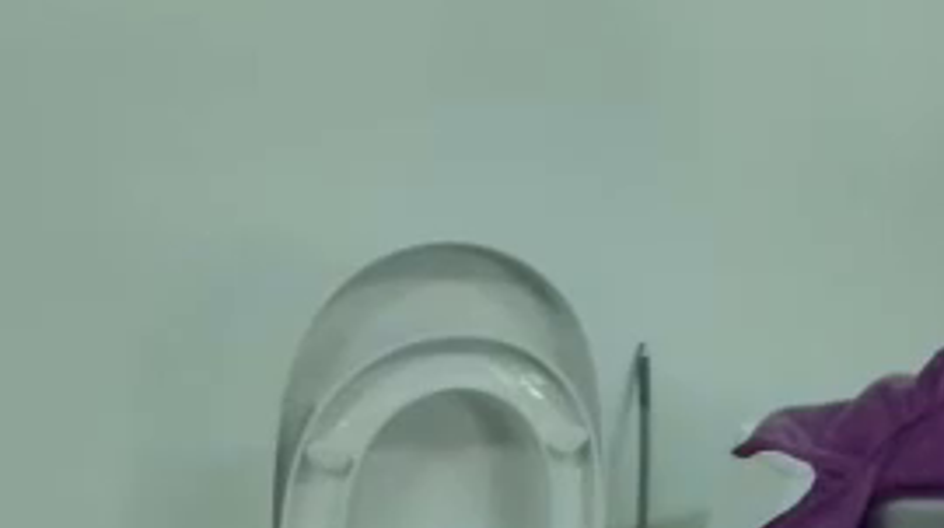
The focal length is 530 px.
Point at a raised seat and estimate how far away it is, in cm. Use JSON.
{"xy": [445, 452], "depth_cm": 60.2}
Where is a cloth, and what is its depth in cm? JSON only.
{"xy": [851, 522], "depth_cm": 13.9}
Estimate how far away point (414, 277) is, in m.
0.566
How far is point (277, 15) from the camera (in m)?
0.728
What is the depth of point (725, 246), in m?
0.942
